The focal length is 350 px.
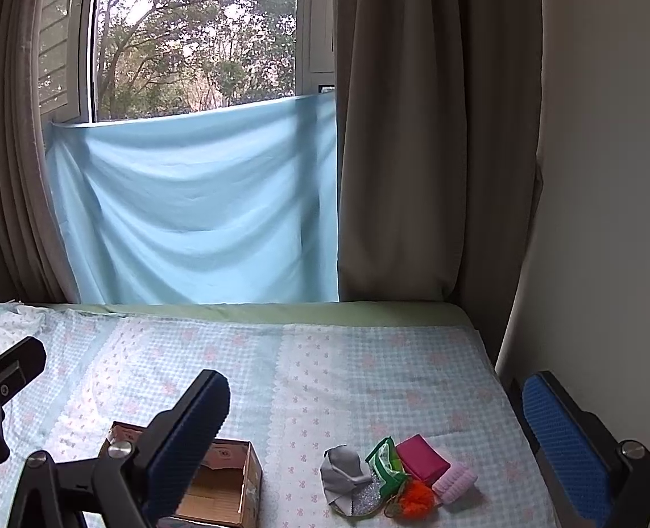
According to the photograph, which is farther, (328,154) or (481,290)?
(328,154)

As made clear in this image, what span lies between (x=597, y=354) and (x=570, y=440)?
0.711 m

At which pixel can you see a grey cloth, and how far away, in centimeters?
[345,470], 54.0 centimeters

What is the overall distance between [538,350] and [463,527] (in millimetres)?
564

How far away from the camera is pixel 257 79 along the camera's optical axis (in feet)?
3.357

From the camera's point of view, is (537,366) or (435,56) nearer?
(435,56)

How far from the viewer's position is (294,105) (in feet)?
3.376

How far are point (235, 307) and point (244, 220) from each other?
30.9 cm

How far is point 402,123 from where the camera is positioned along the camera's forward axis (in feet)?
2.665

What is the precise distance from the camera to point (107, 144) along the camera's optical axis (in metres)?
1.083

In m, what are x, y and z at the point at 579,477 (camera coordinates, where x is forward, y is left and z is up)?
(0.060, -0.064, -0.056)

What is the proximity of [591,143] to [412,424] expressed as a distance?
0.722 metres

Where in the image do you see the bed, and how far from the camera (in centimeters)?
[317,376], 80.7 centimeters

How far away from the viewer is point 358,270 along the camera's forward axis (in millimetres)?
1061

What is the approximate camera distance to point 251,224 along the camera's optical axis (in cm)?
121.0

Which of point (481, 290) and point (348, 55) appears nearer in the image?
point (348, 55)

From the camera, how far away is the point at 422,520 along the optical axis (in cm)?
46.2

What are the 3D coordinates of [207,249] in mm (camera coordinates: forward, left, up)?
(1253, 438, 57)

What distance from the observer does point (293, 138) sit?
107.6cm

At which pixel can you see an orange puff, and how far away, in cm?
(416,498), 46.4 cm
